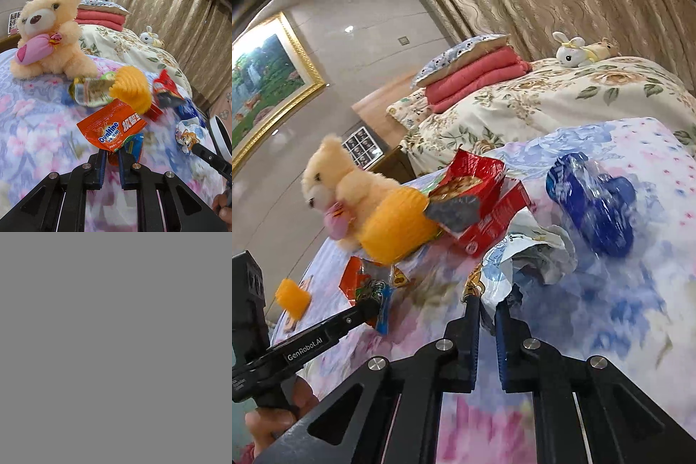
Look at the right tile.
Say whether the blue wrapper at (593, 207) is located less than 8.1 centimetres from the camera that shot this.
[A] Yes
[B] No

[B] No

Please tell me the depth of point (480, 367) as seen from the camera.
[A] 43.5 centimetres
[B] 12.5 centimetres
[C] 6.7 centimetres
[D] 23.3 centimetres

[B] 12.5 centimetres

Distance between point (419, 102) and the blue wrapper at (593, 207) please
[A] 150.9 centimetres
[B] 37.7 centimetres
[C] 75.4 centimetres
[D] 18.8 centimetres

[A] 150.9 centimetres

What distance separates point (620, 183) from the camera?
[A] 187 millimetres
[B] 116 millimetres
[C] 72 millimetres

[B] 116 millimetres

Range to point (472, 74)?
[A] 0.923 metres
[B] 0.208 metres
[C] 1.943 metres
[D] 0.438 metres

[A] 0.923 metres

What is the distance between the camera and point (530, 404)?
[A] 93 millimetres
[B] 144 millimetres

[A] 93 millimetres

